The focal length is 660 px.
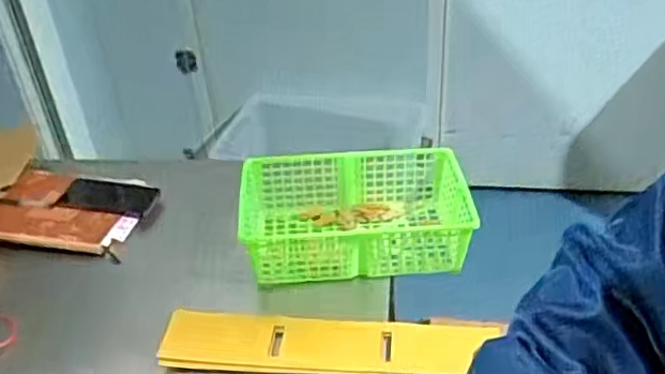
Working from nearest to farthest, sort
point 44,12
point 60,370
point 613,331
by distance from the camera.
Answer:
point 613,331 → point 60,370 → point 44,12

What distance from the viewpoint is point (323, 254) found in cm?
91.4

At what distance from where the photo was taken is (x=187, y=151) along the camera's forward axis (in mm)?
2239

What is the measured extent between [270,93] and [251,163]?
97.6 centimetres

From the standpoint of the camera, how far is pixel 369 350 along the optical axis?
2.822ft

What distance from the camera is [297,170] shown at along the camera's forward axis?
1.053 metres

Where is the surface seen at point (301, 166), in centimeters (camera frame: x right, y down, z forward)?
(-4.8, -3.1, 104.9)

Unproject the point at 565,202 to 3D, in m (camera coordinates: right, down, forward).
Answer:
(0.777, 0.051, 2.163)

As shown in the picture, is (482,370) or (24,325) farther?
(24,325)

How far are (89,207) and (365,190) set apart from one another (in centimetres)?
44.6

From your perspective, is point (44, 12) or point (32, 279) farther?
point (44, 12)

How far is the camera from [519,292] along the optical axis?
215.9 cm

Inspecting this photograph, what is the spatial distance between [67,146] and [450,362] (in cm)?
178.9

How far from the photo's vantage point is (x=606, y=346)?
372 millimetres

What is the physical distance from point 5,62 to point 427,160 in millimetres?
1592

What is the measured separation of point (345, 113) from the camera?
2.276 metres

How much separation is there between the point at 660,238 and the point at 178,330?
2.043ft

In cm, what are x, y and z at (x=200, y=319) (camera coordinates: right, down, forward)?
(-16.9, 17.2, 85.1)

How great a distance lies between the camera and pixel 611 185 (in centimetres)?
228.5

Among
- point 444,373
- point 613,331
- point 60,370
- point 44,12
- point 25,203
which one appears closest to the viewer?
point 613,331

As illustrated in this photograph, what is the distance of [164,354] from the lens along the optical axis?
0.820 m

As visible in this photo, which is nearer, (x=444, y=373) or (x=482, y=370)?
(x=482, y=370)

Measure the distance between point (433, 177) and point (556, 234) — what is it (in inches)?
45.96
